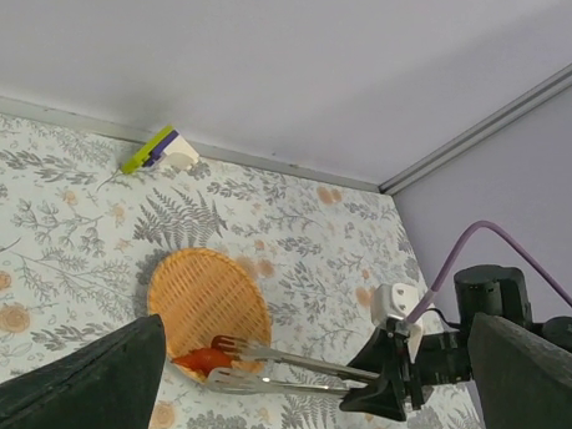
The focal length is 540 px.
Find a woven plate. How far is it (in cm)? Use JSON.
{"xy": [204, 296], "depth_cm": 66.9}
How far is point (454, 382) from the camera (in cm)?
58.3
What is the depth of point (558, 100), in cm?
99.9
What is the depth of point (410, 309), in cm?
54.2
